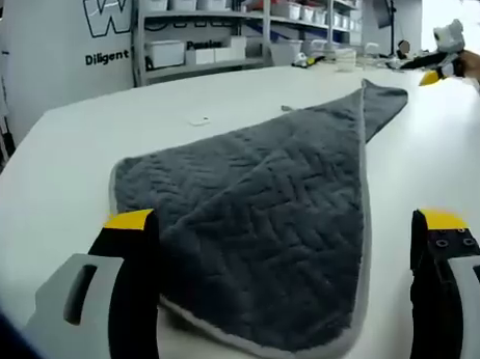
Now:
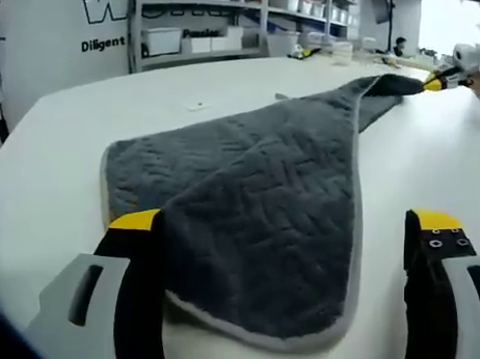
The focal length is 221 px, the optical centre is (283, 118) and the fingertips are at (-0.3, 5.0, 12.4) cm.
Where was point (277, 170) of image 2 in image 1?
[285, 186]
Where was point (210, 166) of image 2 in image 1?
[218, 183]
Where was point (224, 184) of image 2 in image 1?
[233, 203]
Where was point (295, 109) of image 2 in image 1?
[300, 122]
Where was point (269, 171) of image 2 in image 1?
[277, 187]
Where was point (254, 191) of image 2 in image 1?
[262, 208]
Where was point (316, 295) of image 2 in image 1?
[324, 308]
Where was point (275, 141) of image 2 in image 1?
[282, 157]
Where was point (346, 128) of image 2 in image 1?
[352, 138]
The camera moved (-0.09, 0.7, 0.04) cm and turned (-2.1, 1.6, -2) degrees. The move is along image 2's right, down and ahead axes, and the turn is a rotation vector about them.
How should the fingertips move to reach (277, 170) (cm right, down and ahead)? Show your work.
In image 1: (285, 186)
Lens distortion: small
Corrected for the turn = (285, 186) rotated by (2.1, -1.6, 2) degrees = (277, 177)
Shift in y = 177 - 170 = 7 px, too small to triangulate
Estimated depth ≈ 20.6 cm
Right of the camera ≈ -0.5 cm
Down from the camera ≈ 5.0 cm
Offset = (right, down, depth) - fingertips = (-0.5, 5.0, 20.6) - (-0.3, 5.0, 12.4) = (-0.2, 0.0, 8.2) cm
Between the fingers? no
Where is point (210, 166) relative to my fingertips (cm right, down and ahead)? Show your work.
In image 1: (218, 183)
Lens distortion: small
Corrected for the turn = (218, 183) rotated by (2.1, -1.6, 2) degrees = (210, 172)
Shift in y = 172 - 166 = 6 px, too small to triangulate
Estimated depth ≈ 21.5 cm
Right of the camera ≈ -7.5 cm
Down from the camera ≈ 5.0 cm
Offset = (right, down, depth) - fingertips = (-7.5, 5.0, 21.5) - (-0.3, 5.0, 12.4) = (-7.2, 0.0, 9.1) cm
Between the fingers? no
